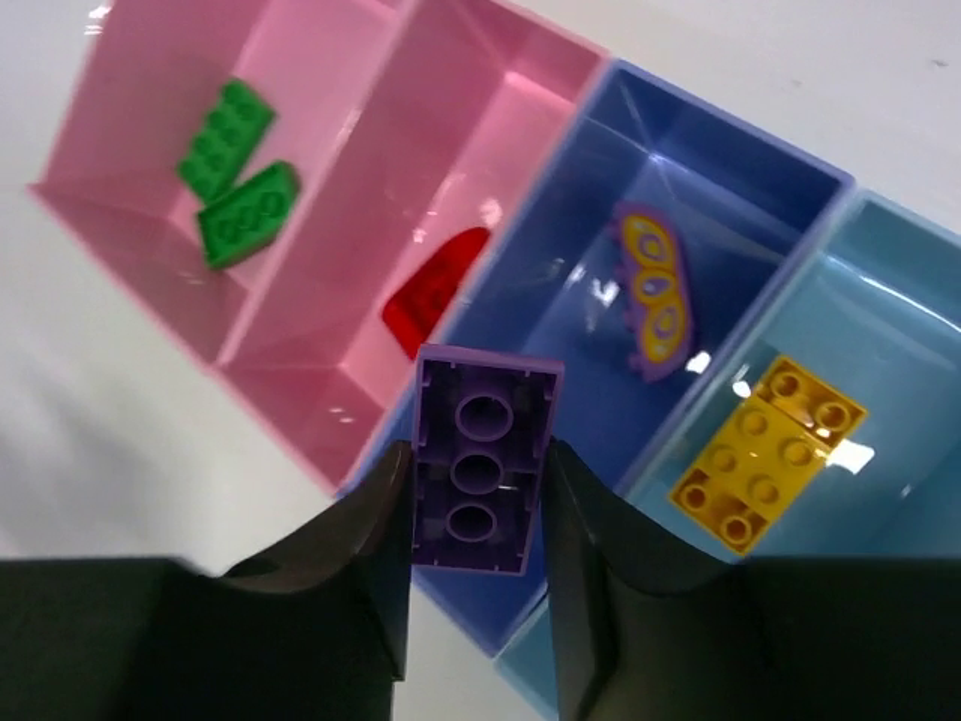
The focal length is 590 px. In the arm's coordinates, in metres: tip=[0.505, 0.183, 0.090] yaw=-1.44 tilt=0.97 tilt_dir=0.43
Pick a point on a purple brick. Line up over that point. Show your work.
Purple brick: pixel (481, 458)
Spot straight below the gripper: (480, 453)
Error right in the image ≈ 0.004 m
Error up in the image ≈ 0.000 m
Image right, in the arm's axes = (cos(yaw), sin(yaw)) = (cos(-1.44), sin(-1.44)) = (0.130, -0.991)
Image up, in the arm's axes = (-sin(yaw), cos(yaw)) = (0.991, 0.130)
Move = error right * image right + error up * image up = 0.004 * (0.130, -0.991) + 0.000 * (0.991, 0.130) = (0.001, -0.004) m
Goal = tip + move = (0.505, 0.183) + (0.001, -0.004) = (0.506, 0.179) m
Distance to move = sqrt(0.001^2 + (-0.004)^2) = 0.004 m
Lined up to begin with (within 0.02 m)? 0.004 < 0.02, so yes
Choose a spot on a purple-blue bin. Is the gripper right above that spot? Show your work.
Purple-blue bin: pixel (751, 242)
Spot straight below the gripper: (480, 453)
Error right in the image ≈ 0.067 m
Error up in the image ≈ 0.070 m
Image right, in the arm's axes = (cos(yaw), sin(yaw)) = (cos(-1.44), sin(-1.44)) = (0.130, -0.991)
Image up, in the arm's axes = (-sin(yaw), cos(yaw)) = (0.991, 0.130)
Move = error right * image right + error up * image up = 0.067 * (0.130, -0.991) + 0.070 * (0.991, 0.130) = (0.078, -0.057) m
Goal = tip + move = (0.505, 0.183) + (0.078, -0.057) = (0.583, 0.126) m
Distance to move = sqrt(0.078^2 + (-0.057)^2) = 0.097 m
Lined up (within 0.02 m)? 0.097 >= 0.02, so no
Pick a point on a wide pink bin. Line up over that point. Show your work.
Wide pink bin: pixel (137, 167)
Spot straight below the gripper: (480, 453)
Error right in the image ≈ -0.226 m
Error up in the image ≈ 0.137 m
Image right, in the arm's axes = (cos(yaw), sin(yaw)) = (cos(-1.44), sin(-1.44)) = (0.130, -0.991)
Image up, in the arm's axes = (-sin(yaw), cos(yaw)) = (0.991, 0.130)
Move = error right * image right + error up * image up = -0.226 * (0.130, -0.991) + 0.137 * (0.991, 0.130) = (0.106, 0.242) m
Goal = tip + move = (0.505, 0.183) + (0.106, 0.242) = (0.611, 0.425) m
Distance to move = sqrt(0.106^2 + 0.242^2) = 0.264 m
Lined up to begin with (within 0.02 m)? 0.264 >= 0.02, so no
